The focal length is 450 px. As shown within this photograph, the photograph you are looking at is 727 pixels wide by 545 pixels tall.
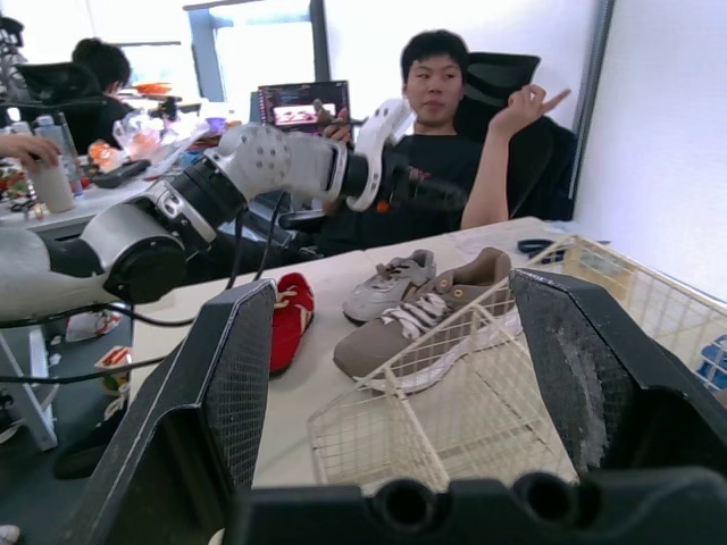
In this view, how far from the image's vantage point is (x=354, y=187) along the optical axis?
454 mm

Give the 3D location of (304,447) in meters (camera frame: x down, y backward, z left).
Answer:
(0.170, -0.430, 0.057)

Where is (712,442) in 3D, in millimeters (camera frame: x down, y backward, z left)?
(22, -55, -45)

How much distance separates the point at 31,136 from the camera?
3.295 ft

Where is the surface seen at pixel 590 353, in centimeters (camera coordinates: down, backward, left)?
(1.3, -6.9, -3.6)

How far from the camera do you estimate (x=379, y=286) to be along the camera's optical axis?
624 millimetres

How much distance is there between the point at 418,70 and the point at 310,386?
0.815m

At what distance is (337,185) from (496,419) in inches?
11.30

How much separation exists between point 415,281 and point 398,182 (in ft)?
0.645

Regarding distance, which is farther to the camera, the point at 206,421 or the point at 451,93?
the point at 451,93

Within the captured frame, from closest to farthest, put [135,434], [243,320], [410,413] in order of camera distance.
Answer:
[135,434] < [243,320] < [410,413]

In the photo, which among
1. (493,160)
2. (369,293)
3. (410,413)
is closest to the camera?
(410,413)

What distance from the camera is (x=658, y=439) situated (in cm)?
6.1

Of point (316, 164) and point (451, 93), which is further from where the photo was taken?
point (451, 93)

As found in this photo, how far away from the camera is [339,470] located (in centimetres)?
40.7

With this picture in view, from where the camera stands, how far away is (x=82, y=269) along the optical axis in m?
0.332

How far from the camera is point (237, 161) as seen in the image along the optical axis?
0.393 meters

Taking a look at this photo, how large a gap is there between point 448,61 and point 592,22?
0.322m

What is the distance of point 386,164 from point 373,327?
185 millimetres

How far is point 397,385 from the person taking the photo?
309mm

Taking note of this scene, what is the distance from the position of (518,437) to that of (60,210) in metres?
1.157

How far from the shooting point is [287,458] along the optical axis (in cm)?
41.9

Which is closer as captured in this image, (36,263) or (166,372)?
(166,372)
